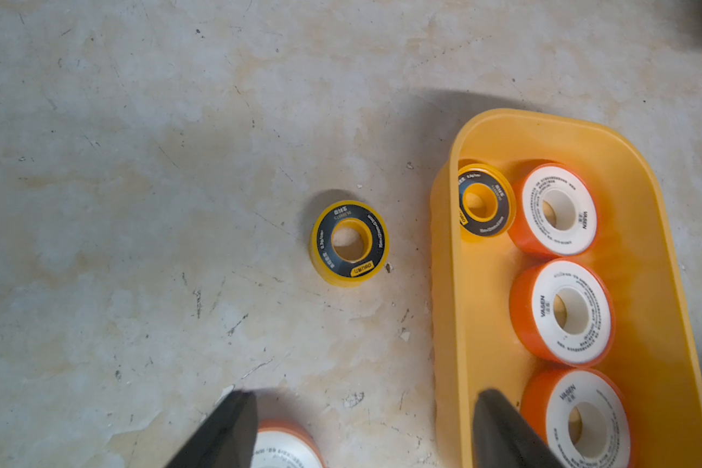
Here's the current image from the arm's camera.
how far in front of the tool tip is the yellow storage box at column 656, row 302, along the approach
Report lengths in inches. Digits only.
Answer: 5.1
Should the TCP slide left or right to align with the yellow storage box at column 656, row 302?
Answer: right
